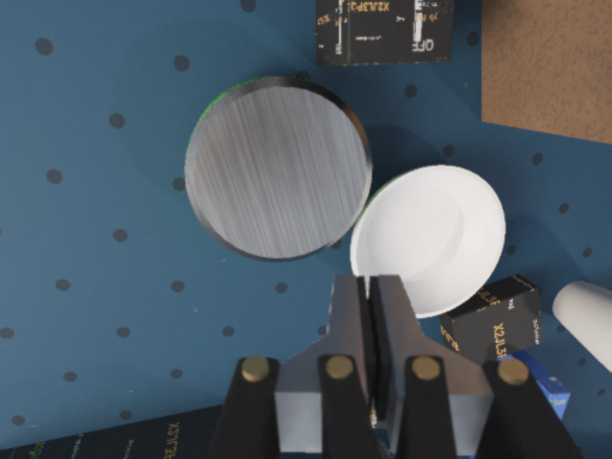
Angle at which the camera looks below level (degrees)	67
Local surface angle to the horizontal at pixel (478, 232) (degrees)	47
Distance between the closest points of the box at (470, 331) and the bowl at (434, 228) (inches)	0.4
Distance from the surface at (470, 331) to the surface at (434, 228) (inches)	2.7
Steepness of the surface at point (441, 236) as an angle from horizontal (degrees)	0
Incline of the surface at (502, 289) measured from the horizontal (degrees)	90
